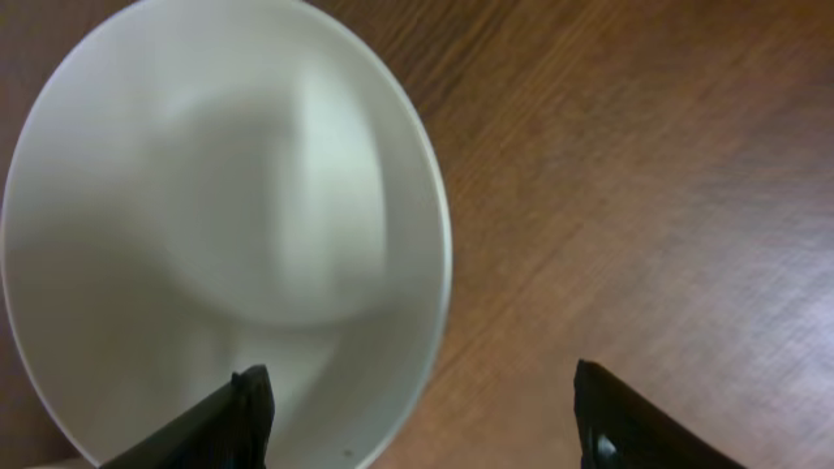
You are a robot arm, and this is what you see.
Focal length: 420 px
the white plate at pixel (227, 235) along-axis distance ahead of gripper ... 12 centimetres
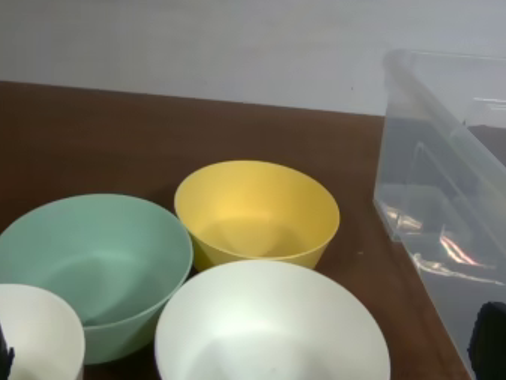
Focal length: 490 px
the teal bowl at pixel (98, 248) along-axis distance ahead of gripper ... 21 centimetres
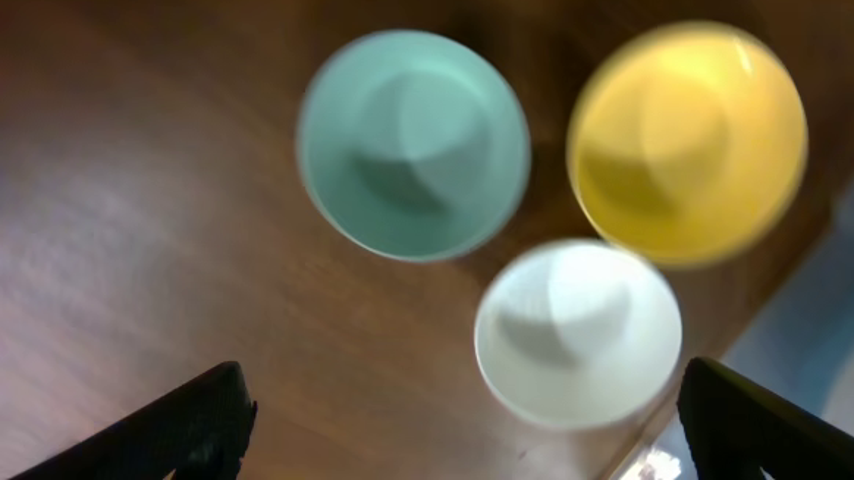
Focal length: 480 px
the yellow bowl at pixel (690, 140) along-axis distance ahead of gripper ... 21 centimetres
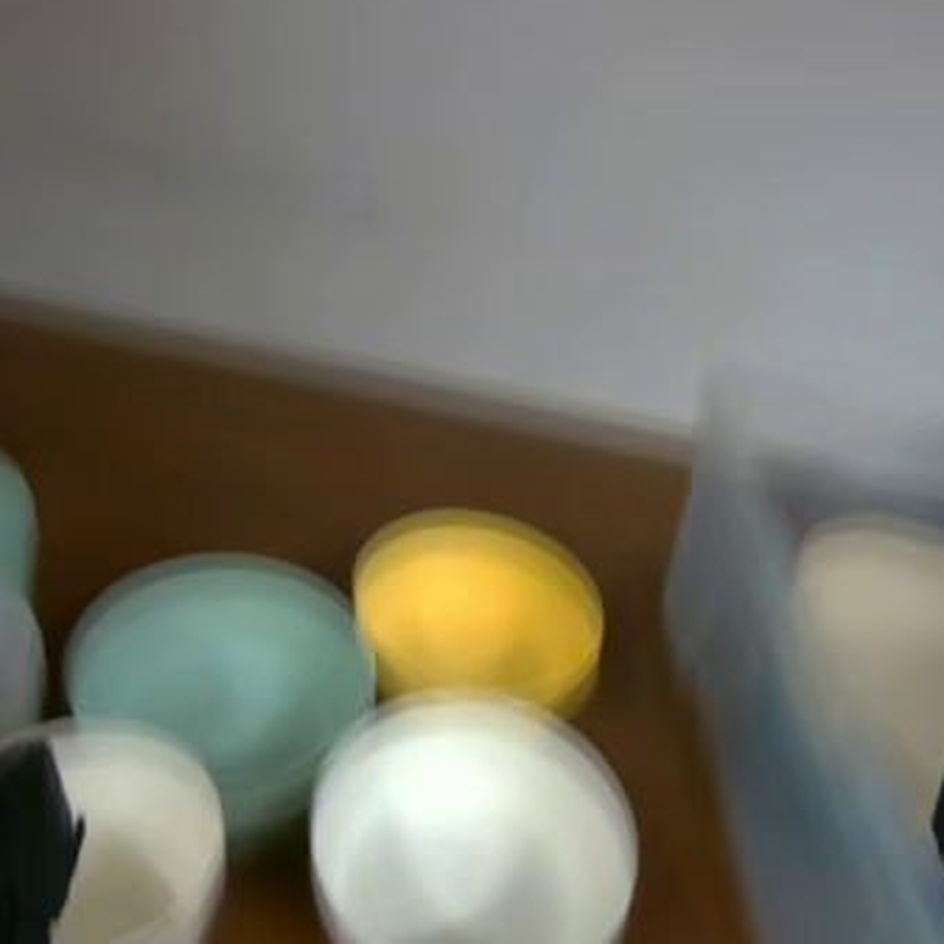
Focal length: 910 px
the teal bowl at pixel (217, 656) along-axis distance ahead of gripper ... 26 centimetres
